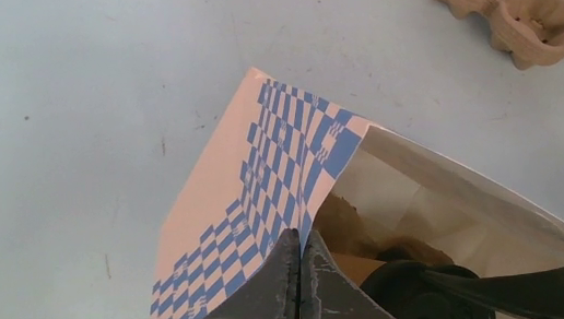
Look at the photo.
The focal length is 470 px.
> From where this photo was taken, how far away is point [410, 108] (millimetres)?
572 mm.
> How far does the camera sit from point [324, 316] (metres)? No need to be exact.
0.08 m.
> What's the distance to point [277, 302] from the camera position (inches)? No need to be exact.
3 in.
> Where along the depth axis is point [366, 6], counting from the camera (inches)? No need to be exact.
25 in.
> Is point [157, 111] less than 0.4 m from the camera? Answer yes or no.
No.
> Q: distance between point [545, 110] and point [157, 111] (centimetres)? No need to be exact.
48 cm.
